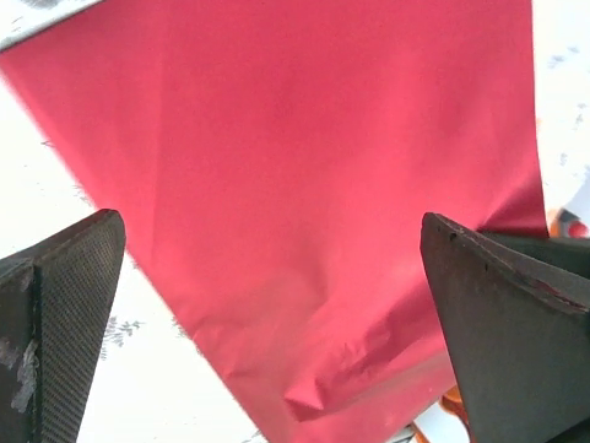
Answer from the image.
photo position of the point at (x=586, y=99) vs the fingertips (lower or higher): higher
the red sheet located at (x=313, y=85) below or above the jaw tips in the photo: above
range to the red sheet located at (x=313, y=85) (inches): 10
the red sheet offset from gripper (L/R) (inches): 1 right
